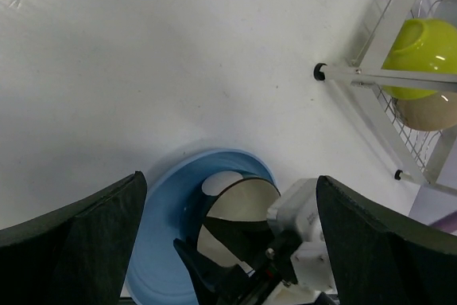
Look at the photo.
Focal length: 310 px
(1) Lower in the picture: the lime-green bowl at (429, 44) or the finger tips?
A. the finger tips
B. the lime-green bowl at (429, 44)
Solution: A.
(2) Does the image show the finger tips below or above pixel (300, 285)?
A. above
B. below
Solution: A.
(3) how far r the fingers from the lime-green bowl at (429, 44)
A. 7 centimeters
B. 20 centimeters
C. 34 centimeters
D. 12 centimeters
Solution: C.
